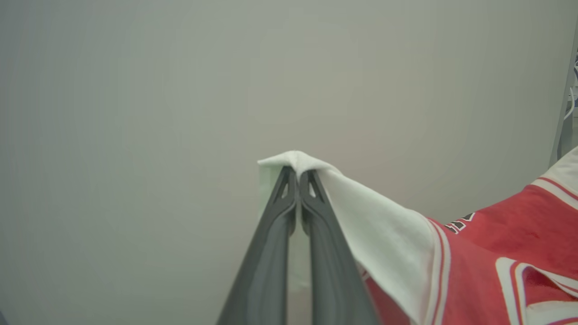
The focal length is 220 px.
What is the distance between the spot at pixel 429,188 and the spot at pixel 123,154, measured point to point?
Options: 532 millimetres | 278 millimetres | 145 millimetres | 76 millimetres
532 millimetres
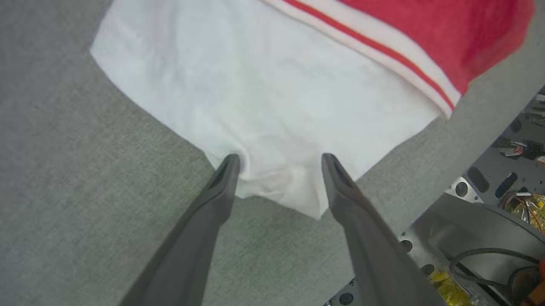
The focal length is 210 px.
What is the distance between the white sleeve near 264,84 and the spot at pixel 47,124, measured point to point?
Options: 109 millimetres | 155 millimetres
109 millimetres
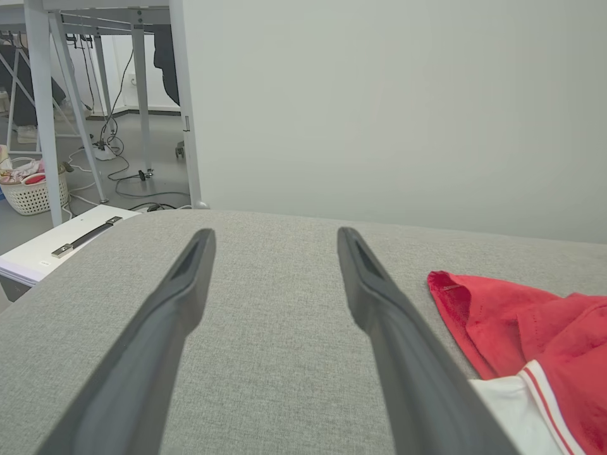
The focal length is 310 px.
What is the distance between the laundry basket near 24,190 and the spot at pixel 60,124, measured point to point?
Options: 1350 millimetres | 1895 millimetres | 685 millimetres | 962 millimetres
1350 millimetres
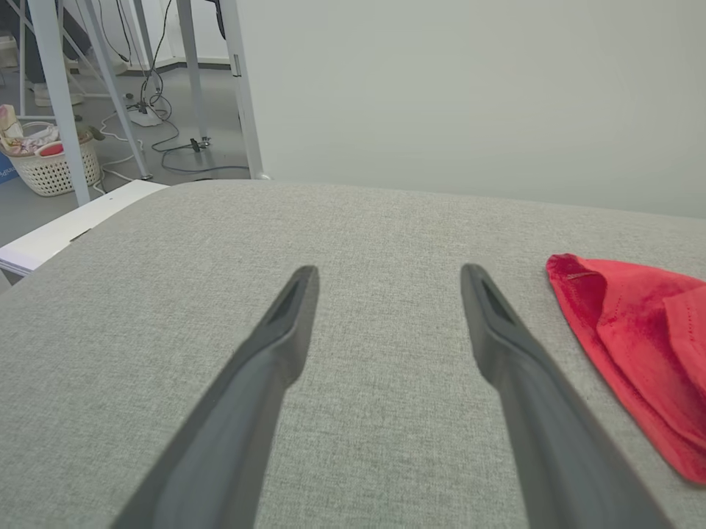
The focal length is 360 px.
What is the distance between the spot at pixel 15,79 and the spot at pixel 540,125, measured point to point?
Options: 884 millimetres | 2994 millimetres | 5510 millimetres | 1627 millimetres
2994 millimetres
